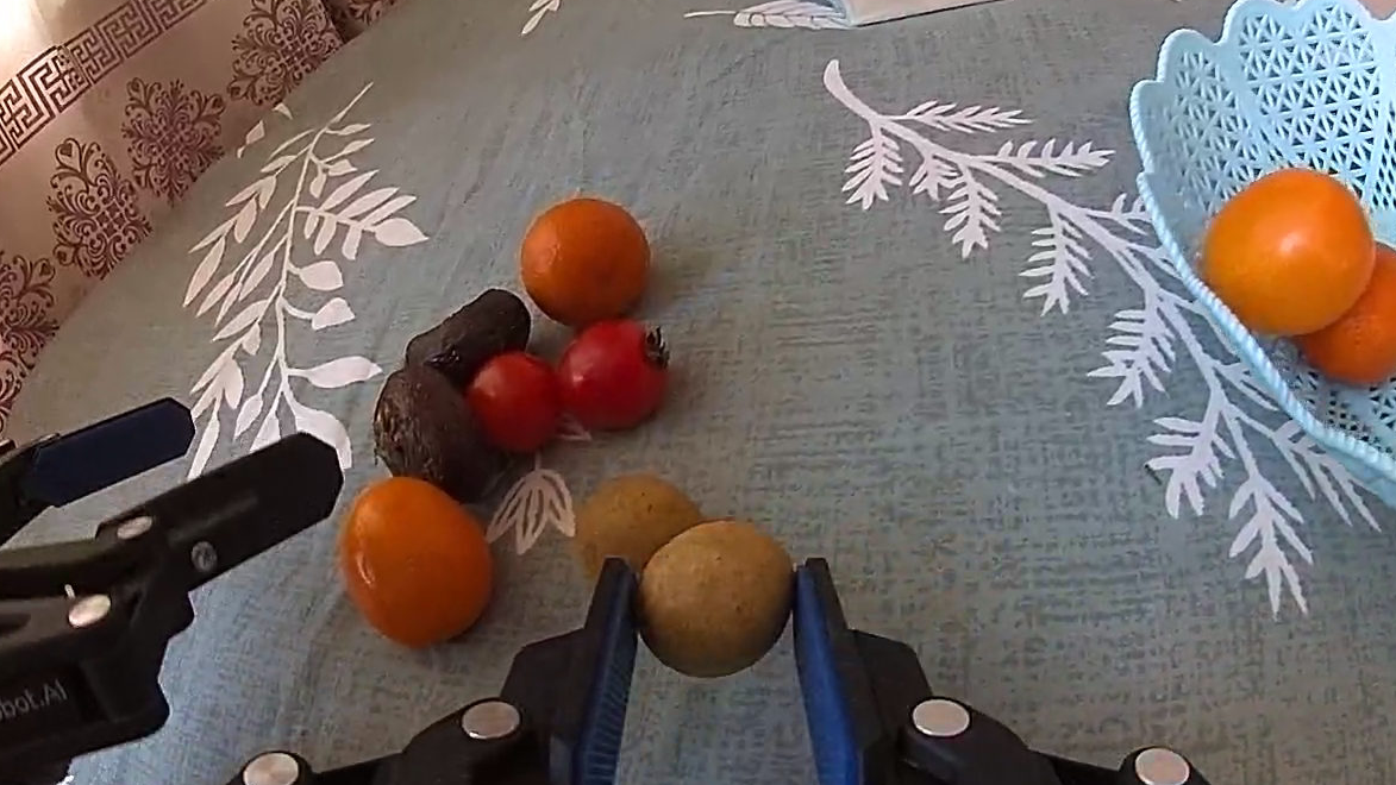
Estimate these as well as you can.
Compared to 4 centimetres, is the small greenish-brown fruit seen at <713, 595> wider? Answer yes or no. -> No.
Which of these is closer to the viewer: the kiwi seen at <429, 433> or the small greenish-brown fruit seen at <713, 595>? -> The small greenish-brown fruit.
